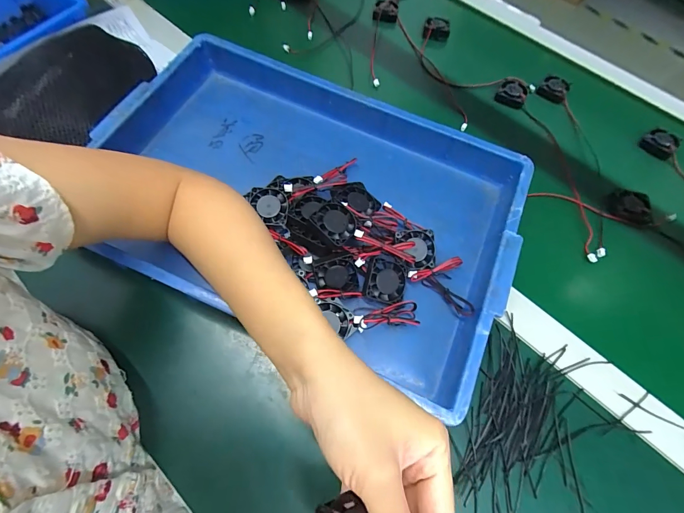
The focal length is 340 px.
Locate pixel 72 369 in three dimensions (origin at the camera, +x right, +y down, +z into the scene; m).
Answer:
(-0.168, 0.071, 0.213)

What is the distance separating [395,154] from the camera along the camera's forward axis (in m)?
0.418

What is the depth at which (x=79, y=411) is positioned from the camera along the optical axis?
0.209 metres

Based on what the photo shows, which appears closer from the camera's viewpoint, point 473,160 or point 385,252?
point 385,252

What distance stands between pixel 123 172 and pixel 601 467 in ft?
1.504

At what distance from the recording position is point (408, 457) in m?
0.176

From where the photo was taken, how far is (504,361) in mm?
321

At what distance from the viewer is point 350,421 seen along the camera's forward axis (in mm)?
168

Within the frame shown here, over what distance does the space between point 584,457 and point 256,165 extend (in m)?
0.434

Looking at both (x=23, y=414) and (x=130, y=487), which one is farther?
(x=130, y=487)

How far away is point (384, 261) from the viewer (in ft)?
1.082

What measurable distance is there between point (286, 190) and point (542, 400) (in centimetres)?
30.9

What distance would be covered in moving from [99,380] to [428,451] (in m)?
0.214

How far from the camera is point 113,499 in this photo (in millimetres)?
218

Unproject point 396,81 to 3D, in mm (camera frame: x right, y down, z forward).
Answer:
(83, -264, 519)

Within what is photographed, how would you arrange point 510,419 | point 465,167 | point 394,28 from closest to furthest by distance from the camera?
1. point 510,419
2. point 465,167
3. point 394,28

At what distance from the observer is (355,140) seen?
0.427m

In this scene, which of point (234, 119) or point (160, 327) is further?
point (234, 119)

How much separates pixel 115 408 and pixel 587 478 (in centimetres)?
37.4

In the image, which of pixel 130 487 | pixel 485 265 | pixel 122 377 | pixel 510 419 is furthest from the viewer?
pixel 485 265

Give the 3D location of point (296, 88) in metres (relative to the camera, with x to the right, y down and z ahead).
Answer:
(-0.056, -0.205, 0.420)

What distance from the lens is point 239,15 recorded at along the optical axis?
0.739 meters

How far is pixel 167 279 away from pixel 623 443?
42.1 centimetres
